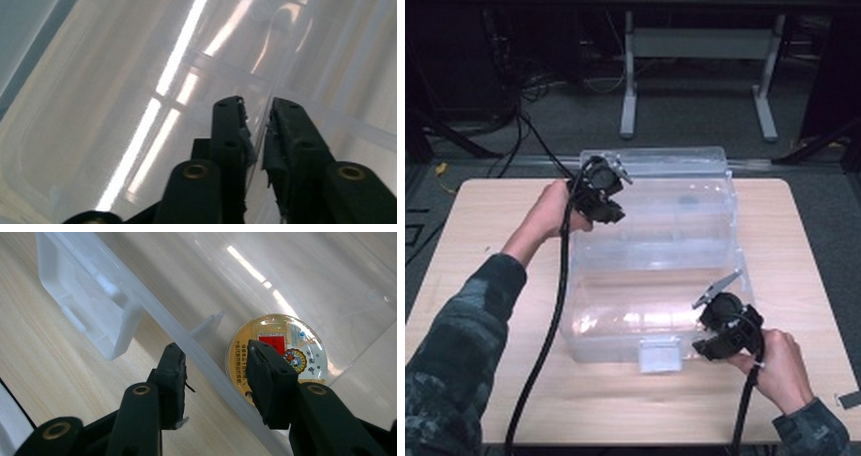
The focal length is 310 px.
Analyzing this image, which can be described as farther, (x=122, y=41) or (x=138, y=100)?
(x=122, y=41)

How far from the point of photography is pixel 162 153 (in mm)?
278

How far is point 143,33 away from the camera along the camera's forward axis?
31.5 cm

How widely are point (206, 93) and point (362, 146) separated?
13.8 centimetres

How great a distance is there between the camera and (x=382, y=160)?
0.228m

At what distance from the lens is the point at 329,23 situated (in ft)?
0.860

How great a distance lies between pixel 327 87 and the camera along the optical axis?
251 mm

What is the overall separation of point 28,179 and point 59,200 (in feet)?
0.141

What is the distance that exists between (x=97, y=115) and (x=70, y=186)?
0.070 metres

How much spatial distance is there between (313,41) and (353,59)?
0.037 m

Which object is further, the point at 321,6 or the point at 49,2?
the point at 49,2

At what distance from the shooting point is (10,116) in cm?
33.9

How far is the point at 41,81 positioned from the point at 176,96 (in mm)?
151

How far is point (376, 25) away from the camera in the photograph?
0.822 feet

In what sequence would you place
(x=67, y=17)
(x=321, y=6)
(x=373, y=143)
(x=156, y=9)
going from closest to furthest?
1. (x=373, y=143)
2. (x=321, y=6)
3. (x=156, y=9)
4. (x=67, y=17)

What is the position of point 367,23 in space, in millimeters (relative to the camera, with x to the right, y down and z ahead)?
(146, -77, 253)

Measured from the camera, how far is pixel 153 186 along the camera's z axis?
0.898ft

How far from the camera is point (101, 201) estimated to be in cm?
28.5

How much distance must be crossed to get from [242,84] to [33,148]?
0.703 ft

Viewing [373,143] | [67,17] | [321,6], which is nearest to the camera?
[373,143]

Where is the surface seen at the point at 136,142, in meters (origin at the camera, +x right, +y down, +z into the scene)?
(-0.055, 0.027, 0.288)

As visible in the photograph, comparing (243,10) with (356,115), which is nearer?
(356,115)

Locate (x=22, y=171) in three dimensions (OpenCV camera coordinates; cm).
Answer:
(-17.0, 5.8, 31.9)
